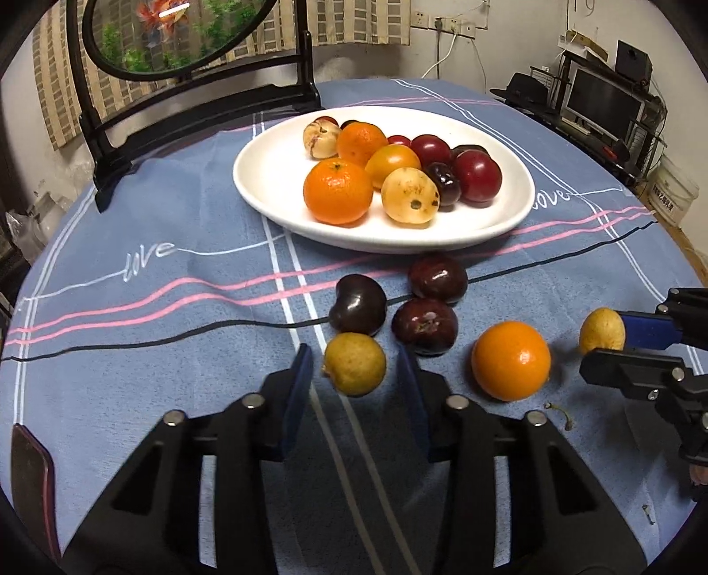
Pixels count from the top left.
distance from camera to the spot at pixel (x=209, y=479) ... 9.0 cm
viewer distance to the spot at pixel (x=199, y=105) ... 28.7 cm
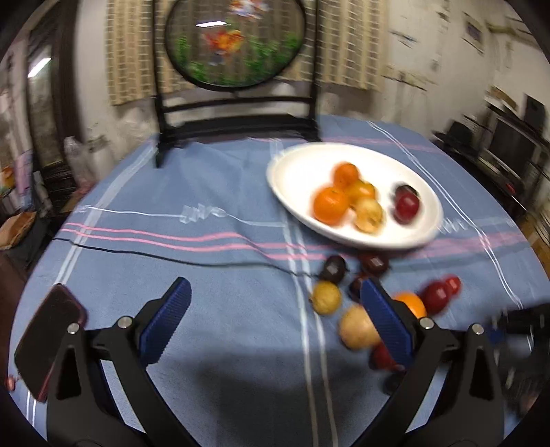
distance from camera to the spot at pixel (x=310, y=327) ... 15.7 cm
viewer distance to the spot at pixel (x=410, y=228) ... 23.8 cm
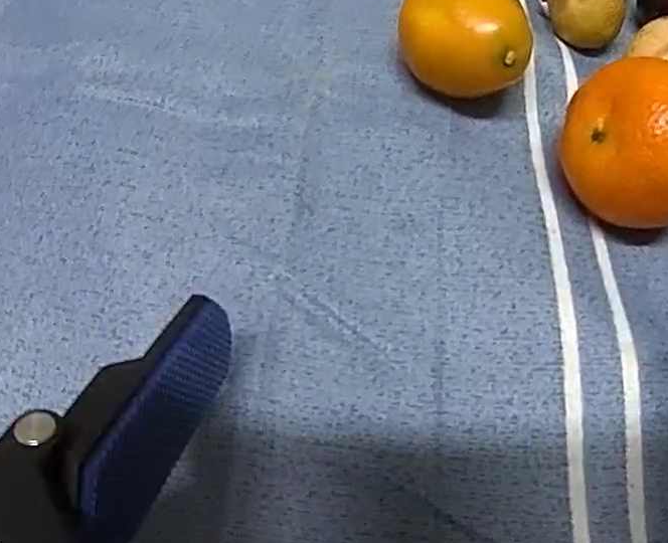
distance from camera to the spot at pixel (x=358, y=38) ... 18.6 cm
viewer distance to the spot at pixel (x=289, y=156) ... 16.5 cm
